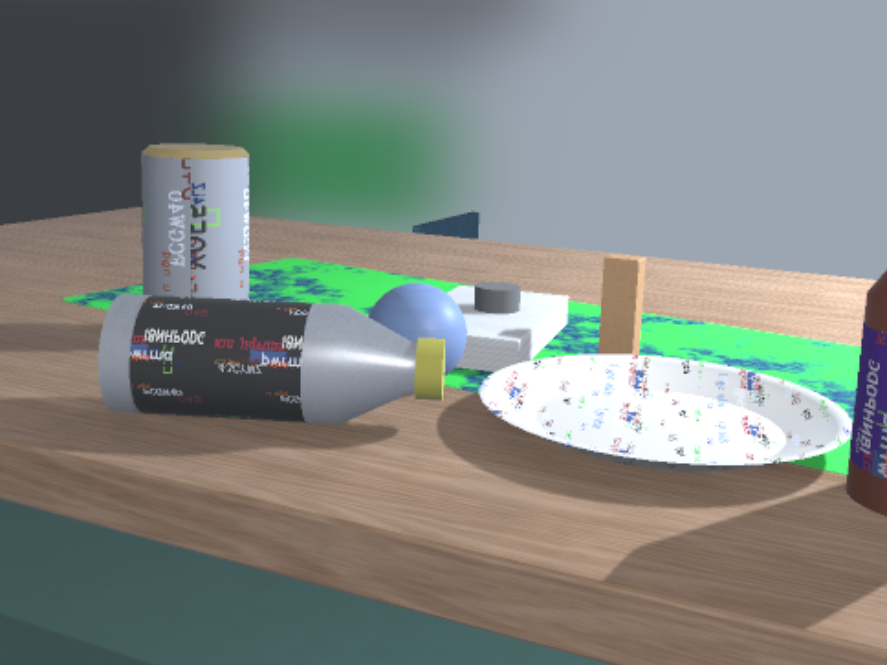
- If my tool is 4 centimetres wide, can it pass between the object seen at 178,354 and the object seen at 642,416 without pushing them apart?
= no
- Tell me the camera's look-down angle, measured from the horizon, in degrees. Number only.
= 13
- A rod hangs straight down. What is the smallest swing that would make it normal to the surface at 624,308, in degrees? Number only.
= 90
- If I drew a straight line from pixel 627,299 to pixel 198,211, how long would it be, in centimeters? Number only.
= 26
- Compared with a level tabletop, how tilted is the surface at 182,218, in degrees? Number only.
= 90
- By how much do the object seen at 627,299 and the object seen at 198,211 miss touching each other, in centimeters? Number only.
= 22
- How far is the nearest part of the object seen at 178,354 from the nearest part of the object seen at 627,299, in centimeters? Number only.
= 15
